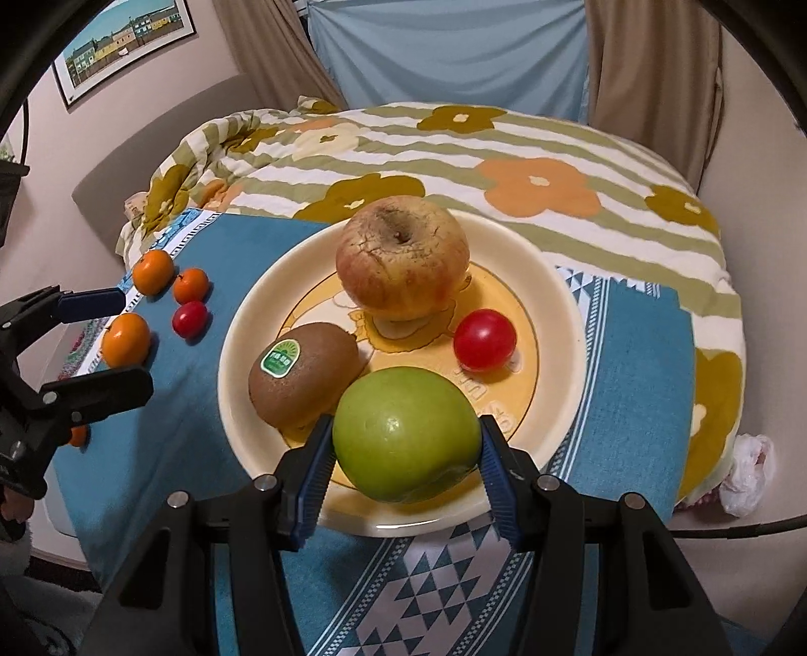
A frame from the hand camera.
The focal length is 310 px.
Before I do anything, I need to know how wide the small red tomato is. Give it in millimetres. About 33 mm
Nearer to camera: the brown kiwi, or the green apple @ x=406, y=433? The green apple
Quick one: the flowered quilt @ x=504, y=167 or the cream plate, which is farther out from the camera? The flowered quilt
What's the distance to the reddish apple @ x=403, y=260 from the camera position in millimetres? About 138 mm
